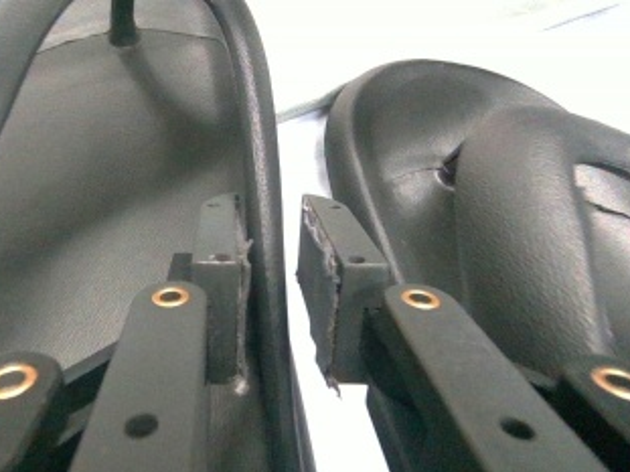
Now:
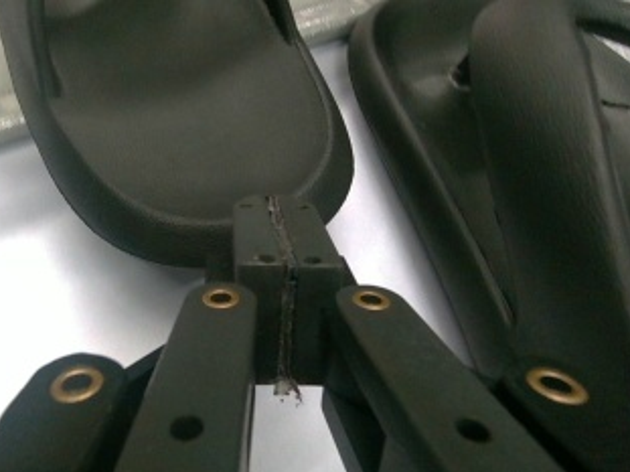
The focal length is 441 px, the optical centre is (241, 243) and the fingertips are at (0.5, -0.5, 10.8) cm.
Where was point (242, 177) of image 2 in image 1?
[176, 353]
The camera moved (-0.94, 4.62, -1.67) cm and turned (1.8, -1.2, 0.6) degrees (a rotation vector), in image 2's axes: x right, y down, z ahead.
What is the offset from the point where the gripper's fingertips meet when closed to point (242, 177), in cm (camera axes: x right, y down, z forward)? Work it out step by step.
Same point in image 1: (176, 353)
Lens distortion: small
Without the rotation = (176, 353) rotated by (-1.8, 1.2, -0.6) degrees = (186, 368)
Disparity in y = 368 - 177 = 191 px
Pixels from centre = 368 - 243 = 125 px
Depth = (focal length × move down - pixels from centre × move ahead) / disparity = (441 × 4.62 - 125 × (-1.67)) / 191 = (2037.42 - (-208.75)) / 191 = 2246.17 / 191 = 11.8 cm
Right of the camera = (x - centre x) × depth / focal length = (242 - 241) × 11.8 / 441 = 0.0 cm
Down from the camera = (y - centre y) × depth / focal length = (177 - 243) × 11.8 / 441 = -1.8 cm
From the fingertips = (right, down, depth) - fingertips = (0.0, -1.8, 11.8) - (0.5, -0.5, 10.8) = (-0.5, -1.3, 1.0) cm
Would the fingertips close on that exact spot? maybe
